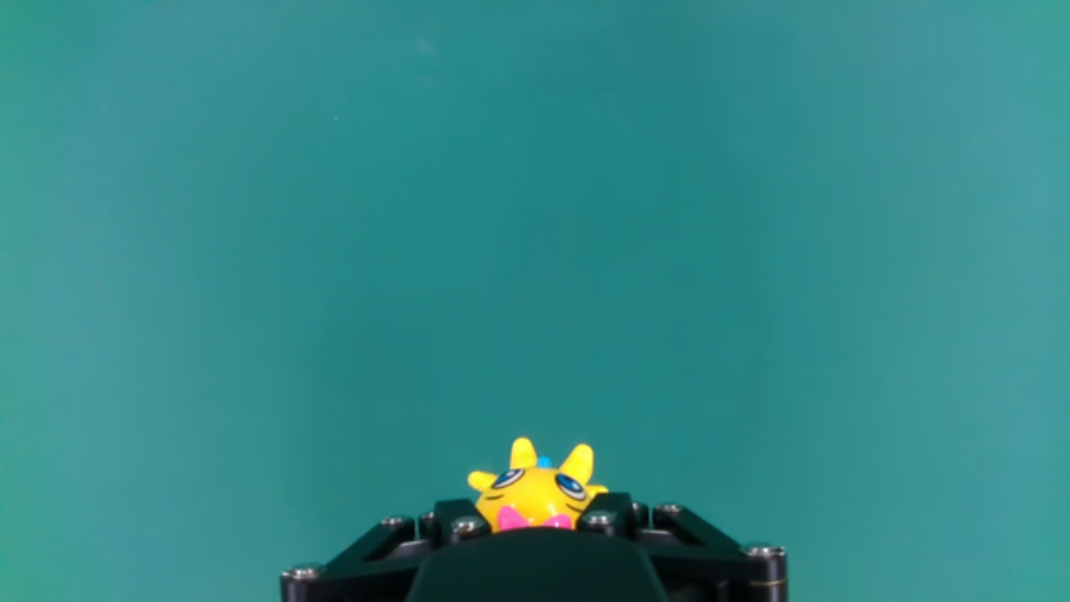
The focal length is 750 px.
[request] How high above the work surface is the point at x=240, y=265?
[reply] Its height is 0.0 centimeters.
